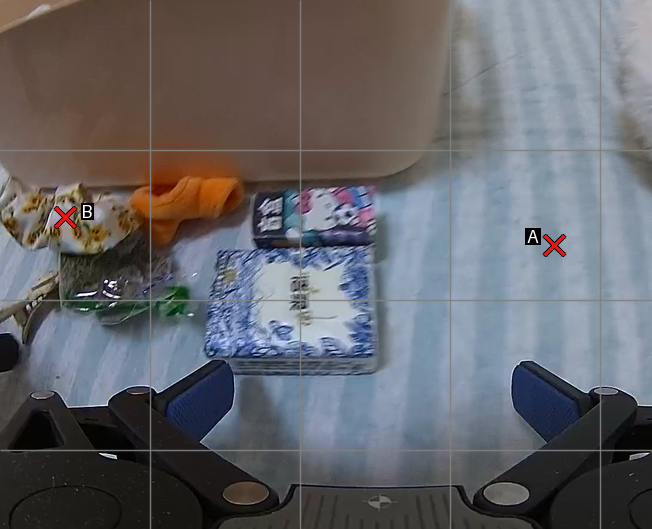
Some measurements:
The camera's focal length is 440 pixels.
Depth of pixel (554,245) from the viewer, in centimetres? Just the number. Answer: 18.2
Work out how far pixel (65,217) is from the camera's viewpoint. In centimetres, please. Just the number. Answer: 15.5
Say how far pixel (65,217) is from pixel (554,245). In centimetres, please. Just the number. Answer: 21.1
